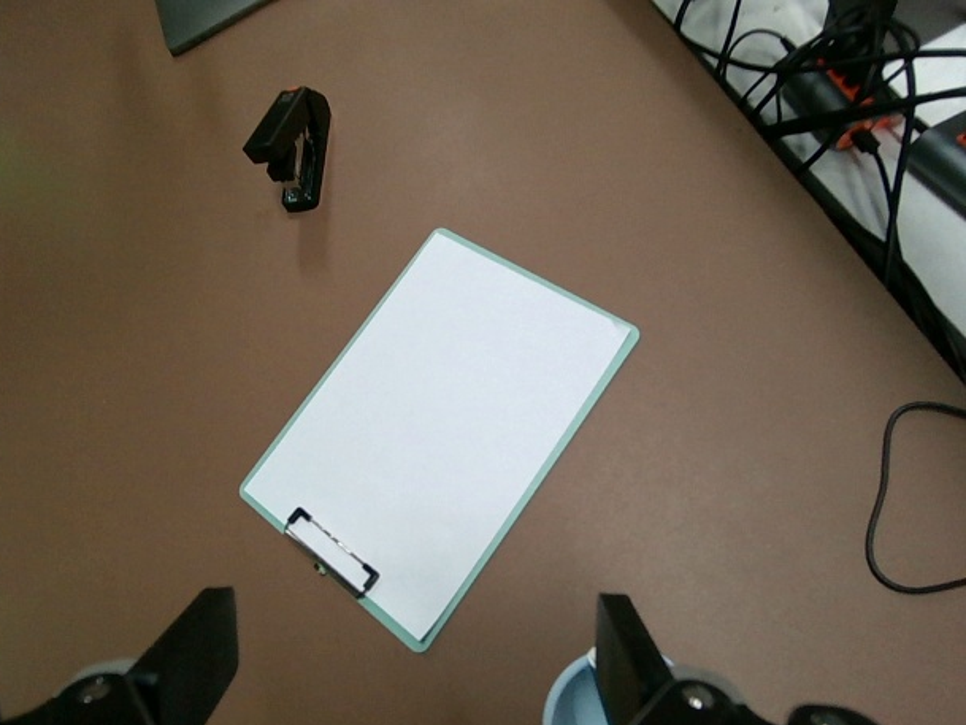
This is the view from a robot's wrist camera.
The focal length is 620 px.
Please report the distance between the lens and the clipboard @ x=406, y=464. Use mm. Return JSON. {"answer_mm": 514}
In this wrist-cam shot, is the clipboard on the left or the right side of the fingers? Return JSON. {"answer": "left"}
